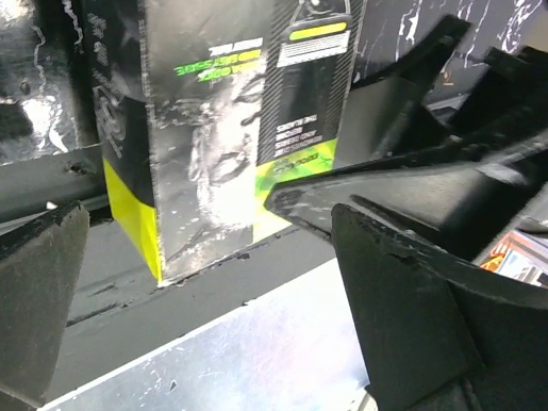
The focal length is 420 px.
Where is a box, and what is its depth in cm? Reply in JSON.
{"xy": [223, 3], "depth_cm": 12.7}
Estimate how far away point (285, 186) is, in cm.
17.3
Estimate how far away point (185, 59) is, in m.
0.13
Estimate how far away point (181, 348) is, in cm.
29.9
